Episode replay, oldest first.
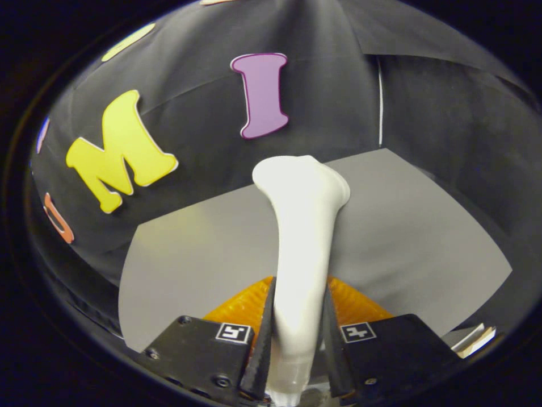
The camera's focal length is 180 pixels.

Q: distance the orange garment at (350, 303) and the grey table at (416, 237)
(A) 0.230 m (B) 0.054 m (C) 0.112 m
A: (C)
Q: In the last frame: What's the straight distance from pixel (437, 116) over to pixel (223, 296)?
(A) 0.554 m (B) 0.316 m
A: (A)
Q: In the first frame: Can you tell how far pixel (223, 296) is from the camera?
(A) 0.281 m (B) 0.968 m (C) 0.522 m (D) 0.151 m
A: (D)
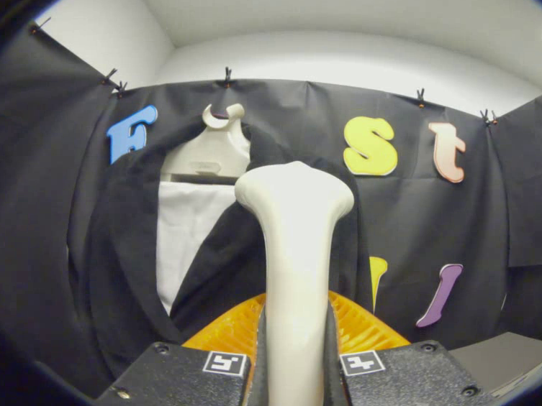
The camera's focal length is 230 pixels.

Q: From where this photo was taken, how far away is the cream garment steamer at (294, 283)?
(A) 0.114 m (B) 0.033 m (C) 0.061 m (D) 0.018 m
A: (A)
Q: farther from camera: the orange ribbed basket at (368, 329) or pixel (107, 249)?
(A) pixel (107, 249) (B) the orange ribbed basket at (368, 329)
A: (A)
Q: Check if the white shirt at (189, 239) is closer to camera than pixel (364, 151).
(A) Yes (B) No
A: (A)
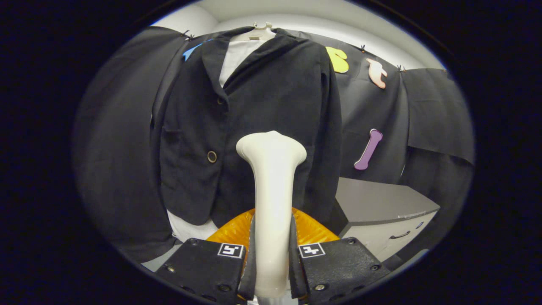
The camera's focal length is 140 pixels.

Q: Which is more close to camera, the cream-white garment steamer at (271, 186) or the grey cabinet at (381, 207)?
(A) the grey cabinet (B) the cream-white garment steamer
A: (B)
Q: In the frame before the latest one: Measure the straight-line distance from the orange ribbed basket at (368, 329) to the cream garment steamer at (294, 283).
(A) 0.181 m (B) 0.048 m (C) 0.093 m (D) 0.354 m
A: (B)
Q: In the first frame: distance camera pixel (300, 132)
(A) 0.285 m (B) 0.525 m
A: (B)
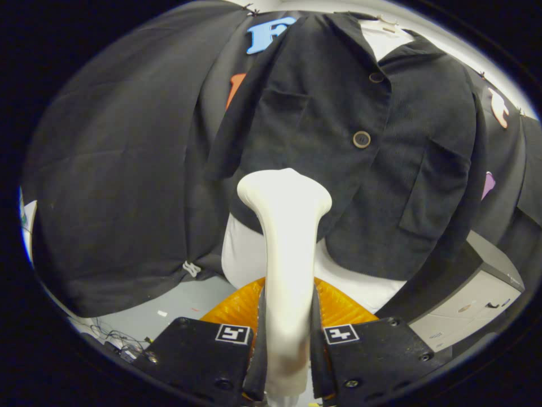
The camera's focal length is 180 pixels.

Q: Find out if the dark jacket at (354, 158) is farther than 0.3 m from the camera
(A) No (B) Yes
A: (A)
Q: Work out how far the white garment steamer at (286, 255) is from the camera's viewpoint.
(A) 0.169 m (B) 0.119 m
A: (B)
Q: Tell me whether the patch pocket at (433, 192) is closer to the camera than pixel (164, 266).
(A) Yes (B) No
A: (A)
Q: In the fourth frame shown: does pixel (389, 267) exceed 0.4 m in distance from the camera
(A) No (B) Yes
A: (A)
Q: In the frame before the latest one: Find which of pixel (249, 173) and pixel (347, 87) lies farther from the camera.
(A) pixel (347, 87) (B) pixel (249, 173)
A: (A)
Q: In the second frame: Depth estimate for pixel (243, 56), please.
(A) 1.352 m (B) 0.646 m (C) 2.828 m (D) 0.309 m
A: (A)
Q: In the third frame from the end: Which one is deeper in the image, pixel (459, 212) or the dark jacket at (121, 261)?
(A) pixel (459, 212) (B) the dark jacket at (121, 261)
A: (A)
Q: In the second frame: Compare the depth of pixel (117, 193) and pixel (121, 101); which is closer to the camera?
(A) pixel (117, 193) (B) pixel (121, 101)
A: (A)
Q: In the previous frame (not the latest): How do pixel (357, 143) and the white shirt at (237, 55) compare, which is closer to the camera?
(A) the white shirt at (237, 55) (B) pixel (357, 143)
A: (A)
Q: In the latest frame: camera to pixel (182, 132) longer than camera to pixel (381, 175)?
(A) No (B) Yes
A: (B)
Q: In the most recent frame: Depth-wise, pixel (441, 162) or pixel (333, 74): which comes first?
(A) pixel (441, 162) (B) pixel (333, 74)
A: (A)
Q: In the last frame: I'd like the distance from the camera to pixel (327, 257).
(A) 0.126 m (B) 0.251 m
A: (B)
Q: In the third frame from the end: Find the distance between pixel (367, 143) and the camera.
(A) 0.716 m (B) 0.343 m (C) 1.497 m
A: (A)
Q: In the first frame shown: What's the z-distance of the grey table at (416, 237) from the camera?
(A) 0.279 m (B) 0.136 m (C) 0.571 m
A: (B)
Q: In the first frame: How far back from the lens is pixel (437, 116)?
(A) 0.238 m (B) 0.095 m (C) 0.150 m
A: (A)
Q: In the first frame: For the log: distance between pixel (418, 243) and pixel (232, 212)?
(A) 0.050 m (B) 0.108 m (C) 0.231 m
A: (C)
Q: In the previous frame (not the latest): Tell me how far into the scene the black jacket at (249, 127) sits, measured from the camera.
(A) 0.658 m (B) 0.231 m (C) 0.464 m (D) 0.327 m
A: (B)
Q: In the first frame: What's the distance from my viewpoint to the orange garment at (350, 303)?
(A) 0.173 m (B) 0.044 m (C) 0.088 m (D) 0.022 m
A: (C)
